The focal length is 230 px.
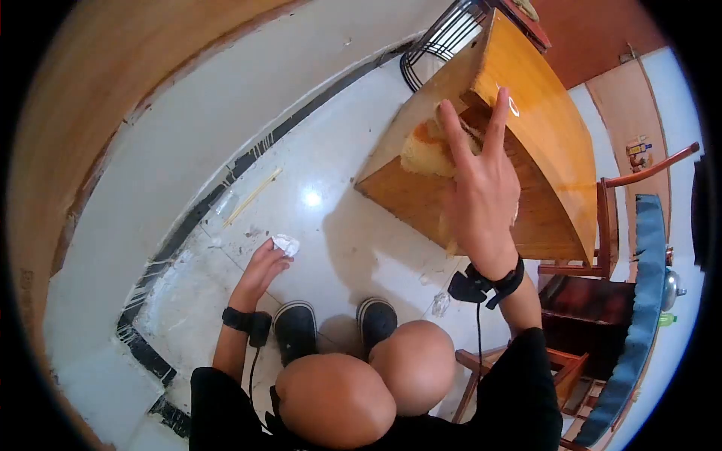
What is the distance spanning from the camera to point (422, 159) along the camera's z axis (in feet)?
0.826

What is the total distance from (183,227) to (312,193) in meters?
0.381

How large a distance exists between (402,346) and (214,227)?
52.9 cm

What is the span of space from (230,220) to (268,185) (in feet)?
0.458

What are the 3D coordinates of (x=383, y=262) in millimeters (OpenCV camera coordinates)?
(72, 139, 658)

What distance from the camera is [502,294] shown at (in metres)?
0.229

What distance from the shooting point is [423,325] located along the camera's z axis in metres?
0.268

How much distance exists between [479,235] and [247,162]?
54.5 centimetres

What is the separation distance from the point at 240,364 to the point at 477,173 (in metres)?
0.478

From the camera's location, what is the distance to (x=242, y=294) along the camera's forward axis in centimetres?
35.9

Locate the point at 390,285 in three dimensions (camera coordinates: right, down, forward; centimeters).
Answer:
(9.5, 21.1, 65.4)

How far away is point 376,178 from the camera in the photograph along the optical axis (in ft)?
1.638

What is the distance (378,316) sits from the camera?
570 millimetres

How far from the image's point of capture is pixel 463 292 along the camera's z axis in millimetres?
262

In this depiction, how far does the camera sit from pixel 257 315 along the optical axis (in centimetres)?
36.8

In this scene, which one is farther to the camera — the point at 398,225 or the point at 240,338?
the point at 398,225

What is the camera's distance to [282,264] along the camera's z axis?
17.50 inches

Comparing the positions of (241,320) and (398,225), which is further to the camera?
(398,225)

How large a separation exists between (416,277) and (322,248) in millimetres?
306

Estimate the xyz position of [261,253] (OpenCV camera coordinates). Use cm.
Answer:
(-18.3, 7.5, 40.8)
